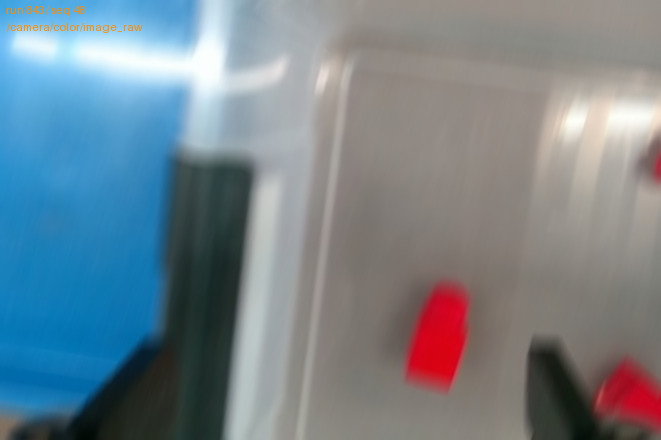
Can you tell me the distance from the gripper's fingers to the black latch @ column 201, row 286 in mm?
101 millimeters.
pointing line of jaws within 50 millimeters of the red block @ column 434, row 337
No.
